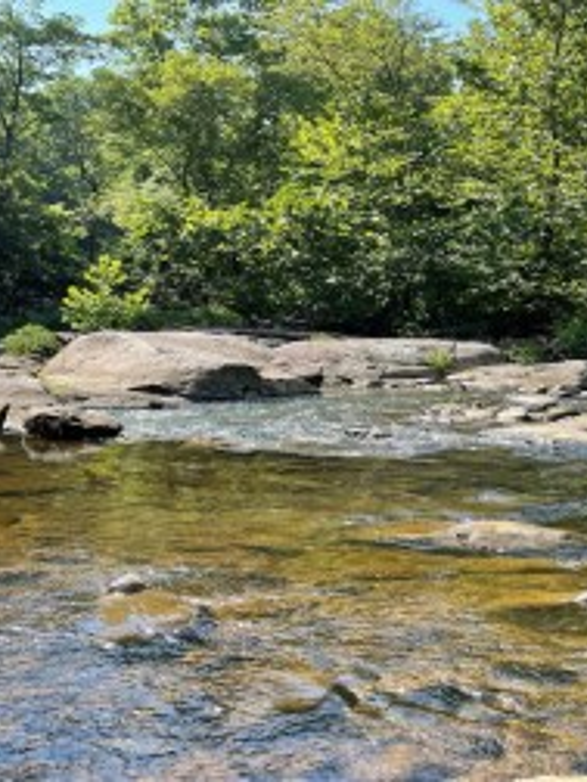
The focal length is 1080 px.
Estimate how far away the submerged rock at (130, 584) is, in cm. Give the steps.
Endpoints: (105, 588), (147, 581)
Actual size ≈ 22.1 cm
Apparent size = √((147 − 105)² + (588 − 581)²) = 43 px
Distance from the camera = focal length × actual size ÷ apparent size = 1080 × 22.1 ÷ 43 = 555.1 cm
